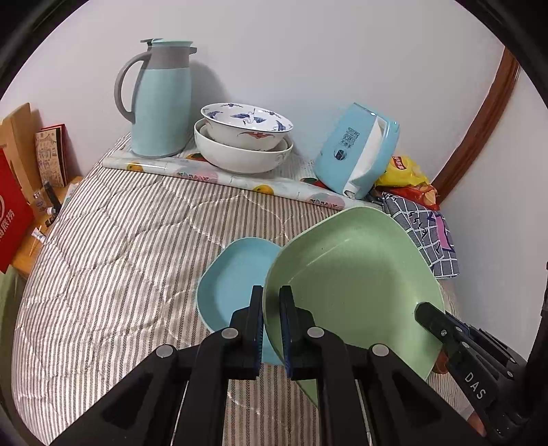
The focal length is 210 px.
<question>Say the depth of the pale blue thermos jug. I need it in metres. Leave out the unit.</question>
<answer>0.272</answer>
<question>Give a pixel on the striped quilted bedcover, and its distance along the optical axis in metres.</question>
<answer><113, 247>, 0.233 m</answer>
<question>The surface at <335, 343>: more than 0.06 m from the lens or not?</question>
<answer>Yes.</answer>
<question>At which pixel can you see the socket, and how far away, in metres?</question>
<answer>Not in this picture.</answer>
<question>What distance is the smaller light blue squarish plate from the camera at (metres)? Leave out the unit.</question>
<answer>0.246</answer>
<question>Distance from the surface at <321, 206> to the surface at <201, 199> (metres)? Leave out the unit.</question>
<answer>0.227</answer>
